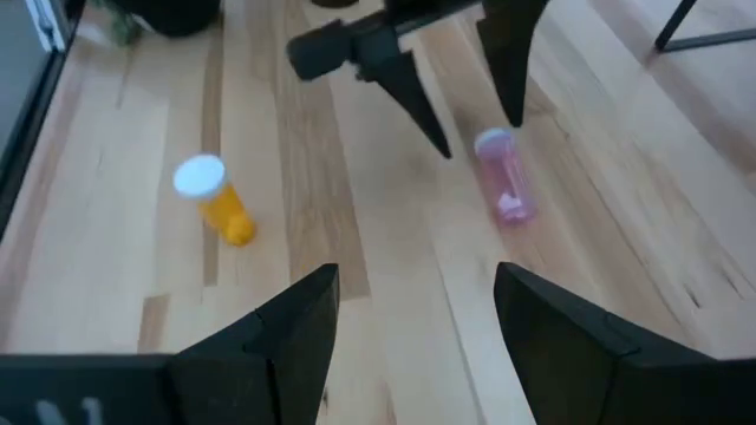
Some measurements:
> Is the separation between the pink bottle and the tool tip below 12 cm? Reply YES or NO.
NO
